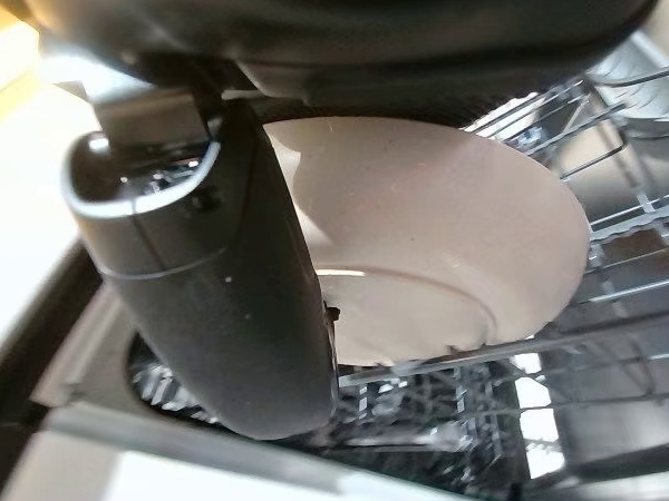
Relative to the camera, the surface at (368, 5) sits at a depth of 4.4 cm.
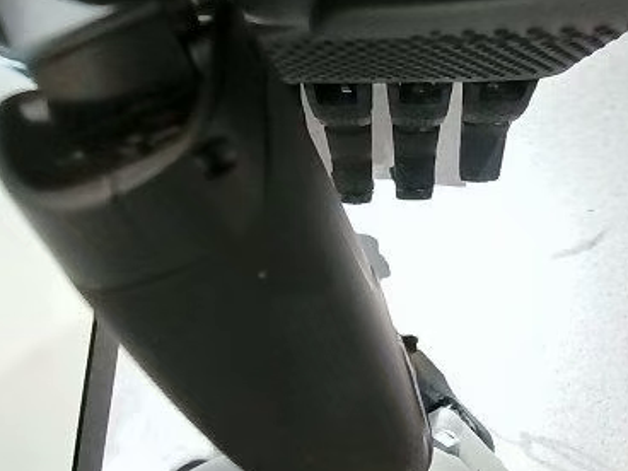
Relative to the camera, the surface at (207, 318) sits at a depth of 6.2 cm.
